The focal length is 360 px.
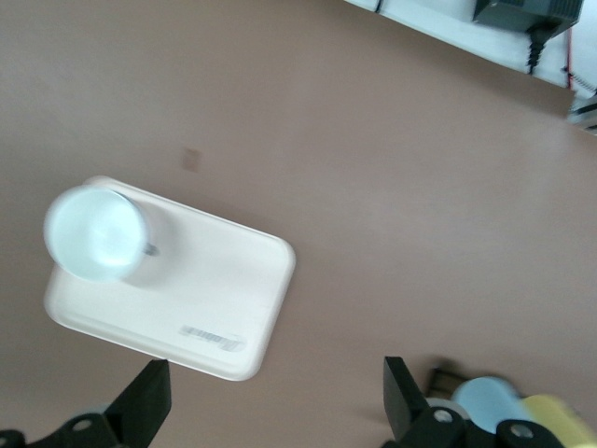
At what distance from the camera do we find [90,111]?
1.637ft

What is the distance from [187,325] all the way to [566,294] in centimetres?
56.9

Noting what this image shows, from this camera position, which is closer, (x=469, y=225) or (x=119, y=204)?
(x=119, y=204)

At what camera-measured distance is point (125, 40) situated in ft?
1.619

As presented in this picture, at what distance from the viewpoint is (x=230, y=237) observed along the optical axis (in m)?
0.517

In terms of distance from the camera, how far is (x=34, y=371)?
522 mm

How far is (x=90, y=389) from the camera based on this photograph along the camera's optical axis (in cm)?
52.7

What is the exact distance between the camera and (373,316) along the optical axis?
0.533m

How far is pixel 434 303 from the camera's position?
1.753 ft

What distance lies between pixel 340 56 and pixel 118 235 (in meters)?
0.396

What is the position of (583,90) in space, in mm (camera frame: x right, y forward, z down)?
(412, 524, -201)

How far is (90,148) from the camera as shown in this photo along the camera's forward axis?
503 mm

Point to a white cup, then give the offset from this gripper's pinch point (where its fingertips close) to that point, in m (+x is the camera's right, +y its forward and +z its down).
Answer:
[98,233], offset (-0.269, 0.330, -0.054)

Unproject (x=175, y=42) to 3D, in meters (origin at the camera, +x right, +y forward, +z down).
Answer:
(-0.174, 0.496, -0.256)

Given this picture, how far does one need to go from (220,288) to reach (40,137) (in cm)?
32.8

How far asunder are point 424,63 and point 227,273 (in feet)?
1.351
